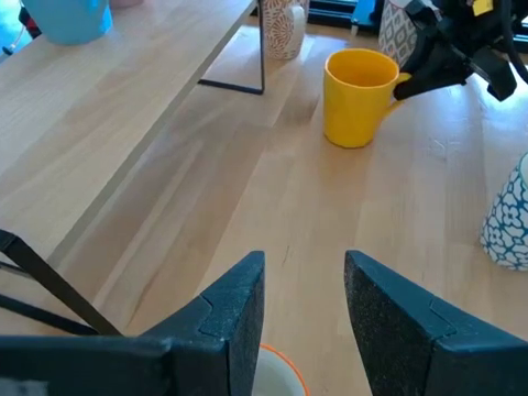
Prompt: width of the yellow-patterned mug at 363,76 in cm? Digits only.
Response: 9.4

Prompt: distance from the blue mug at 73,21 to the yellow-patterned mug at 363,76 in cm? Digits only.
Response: 34.0

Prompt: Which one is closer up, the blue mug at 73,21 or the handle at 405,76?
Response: blue mug

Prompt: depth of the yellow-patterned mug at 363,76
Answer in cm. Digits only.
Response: 46.8

